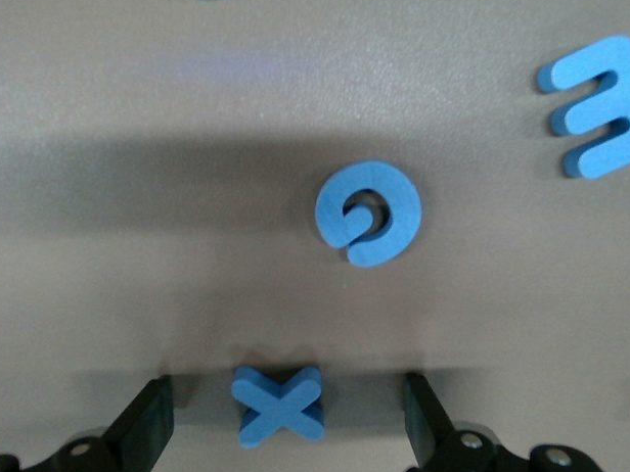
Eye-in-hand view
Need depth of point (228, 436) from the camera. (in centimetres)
roughly 14.7 cm
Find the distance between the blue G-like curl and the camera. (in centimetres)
roughly 12.0 cm
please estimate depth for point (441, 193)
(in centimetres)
roughly 12.5 cm
